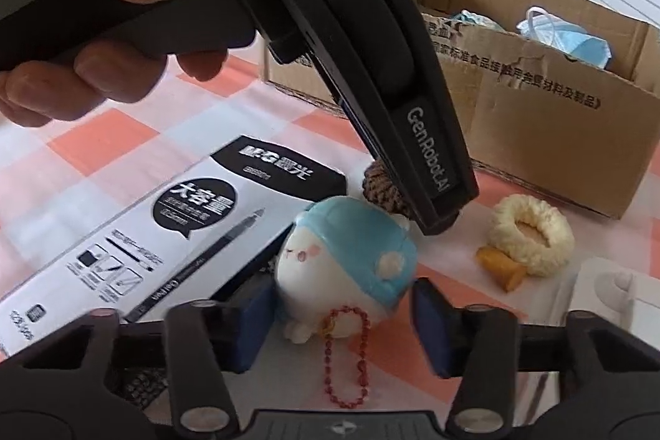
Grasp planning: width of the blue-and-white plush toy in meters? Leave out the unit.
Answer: 0.042
